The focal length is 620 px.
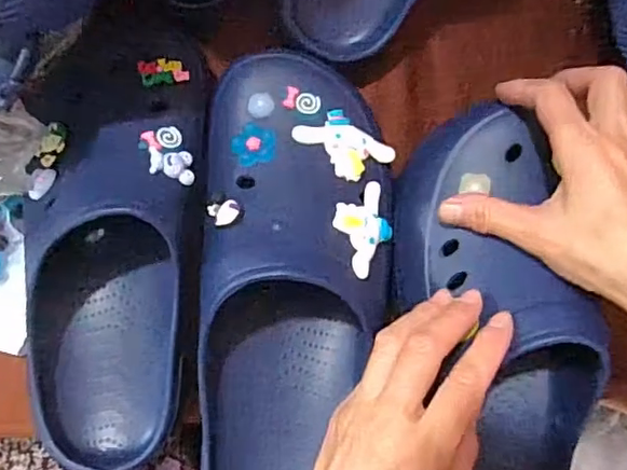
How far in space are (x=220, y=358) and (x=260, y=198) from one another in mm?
101

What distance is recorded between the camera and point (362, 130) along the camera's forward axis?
36.4 cm

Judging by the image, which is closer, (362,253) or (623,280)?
(623,280)

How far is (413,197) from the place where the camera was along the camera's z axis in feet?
1.260

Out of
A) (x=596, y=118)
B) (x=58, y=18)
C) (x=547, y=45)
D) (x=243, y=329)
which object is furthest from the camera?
(x=547, y=45)

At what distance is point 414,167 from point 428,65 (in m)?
0.088

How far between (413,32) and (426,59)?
0.024 m

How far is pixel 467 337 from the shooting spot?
311mm

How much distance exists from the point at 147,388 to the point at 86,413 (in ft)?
0.116

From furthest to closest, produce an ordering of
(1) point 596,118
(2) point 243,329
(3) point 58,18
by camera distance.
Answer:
(2) point 243,329 → (1) point 596,118 → (3) point 58,18

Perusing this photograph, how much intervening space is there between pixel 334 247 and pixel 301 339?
0.068 m

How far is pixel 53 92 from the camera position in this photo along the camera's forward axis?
13.29 inches

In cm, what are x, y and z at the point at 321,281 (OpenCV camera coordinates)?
(0.4, 2.4, 31.7)

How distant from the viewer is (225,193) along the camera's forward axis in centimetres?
34.1

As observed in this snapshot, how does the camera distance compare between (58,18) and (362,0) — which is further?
(362,0)

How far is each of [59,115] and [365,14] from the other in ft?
0.625

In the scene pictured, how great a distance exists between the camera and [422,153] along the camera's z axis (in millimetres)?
394

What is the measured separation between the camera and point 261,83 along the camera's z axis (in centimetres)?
35.8

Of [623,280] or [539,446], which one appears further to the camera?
[539,446]

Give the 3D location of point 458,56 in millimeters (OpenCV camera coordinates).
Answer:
(103, -127, 434)

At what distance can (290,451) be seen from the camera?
1.186 ft

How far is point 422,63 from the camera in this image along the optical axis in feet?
1.417

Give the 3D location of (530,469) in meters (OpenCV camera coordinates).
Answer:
(0.130, 0.140, 0.374)
